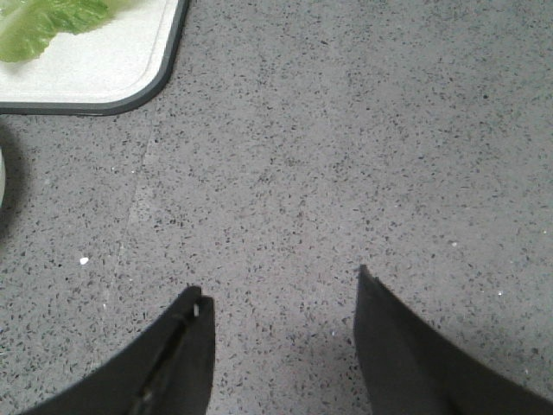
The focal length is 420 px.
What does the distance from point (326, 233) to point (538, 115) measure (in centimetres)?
17.0

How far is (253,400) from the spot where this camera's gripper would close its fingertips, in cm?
12.0

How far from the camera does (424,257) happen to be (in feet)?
0.804

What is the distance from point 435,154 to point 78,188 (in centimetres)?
23.6

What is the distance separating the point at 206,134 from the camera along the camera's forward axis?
0.979ft

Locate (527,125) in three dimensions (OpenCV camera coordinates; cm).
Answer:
(16.9, -4.8, 28.6)

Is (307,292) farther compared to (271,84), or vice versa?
(271,84)

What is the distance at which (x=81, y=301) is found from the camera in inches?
9.60

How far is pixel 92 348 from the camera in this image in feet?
0.757

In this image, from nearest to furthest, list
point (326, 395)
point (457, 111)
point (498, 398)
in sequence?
point (498, 398), point (326, 395), point (457, 111)

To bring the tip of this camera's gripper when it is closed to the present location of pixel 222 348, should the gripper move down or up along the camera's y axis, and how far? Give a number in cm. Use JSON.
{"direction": "down", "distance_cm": 4.8}

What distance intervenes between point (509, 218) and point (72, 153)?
28.6 cm

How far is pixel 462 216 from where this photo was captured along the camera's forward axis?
256 mm

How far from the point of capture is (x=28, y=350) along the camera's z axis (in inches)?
9.14

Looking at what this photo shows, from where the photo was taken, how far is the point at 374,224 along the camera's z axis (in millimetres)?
257

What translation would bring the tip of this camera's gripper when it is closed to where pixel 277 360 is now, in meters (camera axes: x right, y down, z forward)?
(-0.001, 0.053, 0.106)

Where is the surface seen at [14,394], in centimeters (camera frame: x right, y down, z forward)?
(-13.4, 10.2, 22.1)

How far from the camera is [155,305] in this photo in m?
0.240

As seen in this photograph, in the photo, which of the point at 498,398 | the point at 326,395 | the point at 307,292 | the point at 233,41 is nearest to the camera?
the point at 498,398

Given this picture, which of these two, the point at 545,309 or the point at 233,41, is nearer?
the point at 545,309

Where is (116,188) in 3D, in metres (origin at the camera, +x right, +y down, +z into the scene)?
(-0.103, -0.006, 0.280)

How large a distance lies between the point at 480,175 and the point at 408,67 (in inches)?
3.95

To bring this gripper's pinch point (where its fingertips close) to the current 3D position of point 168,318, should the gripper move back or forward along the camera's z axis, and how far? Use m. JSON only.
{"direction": "back", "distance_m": 0.024}

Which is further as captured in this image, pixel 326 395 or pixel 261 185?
pixel 261 185

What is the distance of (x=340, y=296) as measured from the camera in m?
0.237

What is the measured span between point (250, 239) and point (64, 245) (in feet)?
0.374

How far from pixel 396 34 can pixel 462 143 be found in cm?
11.1
